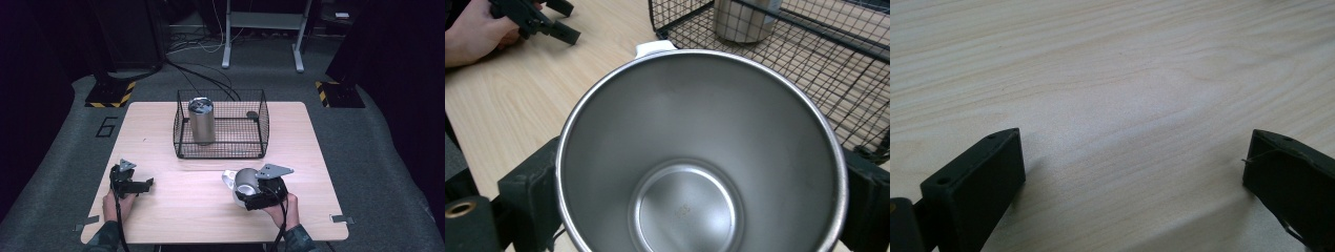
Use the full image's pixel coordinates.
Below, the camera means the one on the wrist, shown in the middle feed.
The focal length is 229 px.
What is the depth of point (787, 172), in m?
0.082
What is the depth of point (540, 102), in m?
0.297
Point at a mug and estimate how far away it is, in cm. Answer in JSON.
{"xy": [697, 158], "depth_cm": 11.1}
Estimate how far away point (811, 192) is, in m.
0.072
